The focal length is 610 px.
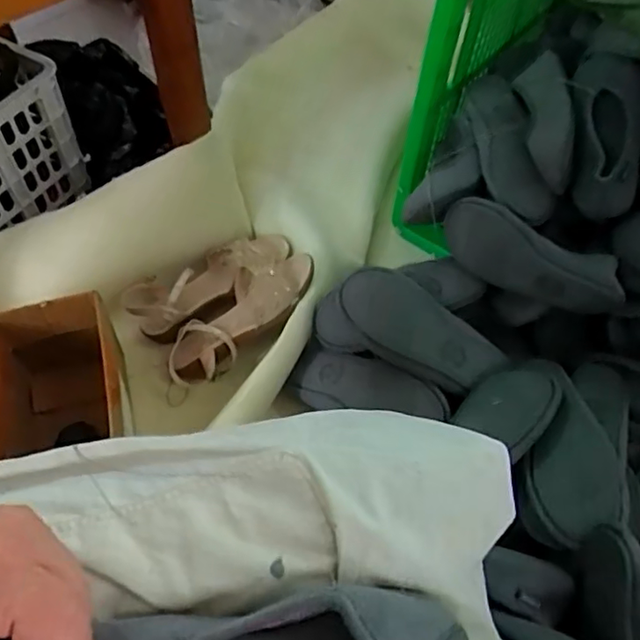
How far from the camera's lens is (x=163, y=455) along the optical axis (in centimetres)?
34.5

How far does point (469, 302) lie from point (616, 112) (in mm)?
300

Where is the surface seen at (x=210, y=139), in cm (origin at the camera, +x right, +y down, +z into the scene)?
(-14.7, -24.3, 81.6)

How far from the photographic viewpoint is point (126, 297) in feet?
2.76

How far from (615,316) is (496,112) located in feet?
1.04

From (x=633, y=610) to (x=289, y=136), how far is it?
88.4 centimetres

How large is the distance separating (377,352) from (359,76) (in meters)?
0.69

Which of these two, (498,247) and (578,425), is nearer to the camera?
(578,425)

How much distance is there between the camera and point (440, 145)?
90.1cm

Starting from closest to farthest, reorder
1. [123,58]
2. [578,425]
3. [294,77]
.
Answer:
[578,425], [123,58], [294,77]

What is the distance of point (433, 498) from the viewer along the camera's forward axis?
33.9 cm

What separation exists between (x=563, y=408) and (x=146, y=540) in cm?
53.0

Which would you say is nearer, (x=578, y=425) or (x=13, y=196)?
(x=578, y=425)

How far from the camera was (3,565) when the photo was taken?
0.737 ft

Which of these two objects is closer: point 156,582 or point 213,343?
point 156,582

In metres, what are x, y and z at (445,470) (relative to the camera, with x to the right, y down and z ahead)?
(0.073, 0.088, 0.353)

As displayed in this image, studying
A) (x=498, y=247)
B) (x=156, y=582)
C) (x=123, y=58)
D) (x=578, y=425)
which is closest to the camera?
(x=156, y=582)

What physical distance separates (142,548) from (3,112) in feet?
2.22

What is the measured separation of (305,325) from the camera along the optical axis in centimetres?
84.6

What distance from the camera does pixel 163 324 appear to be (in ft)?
2.80

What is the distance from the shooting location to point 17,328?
0.75 m

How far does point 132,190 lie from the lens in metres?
0.82

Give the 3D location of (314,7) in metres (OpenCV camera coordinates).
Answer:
(-0.013, -0.694, 1.348)
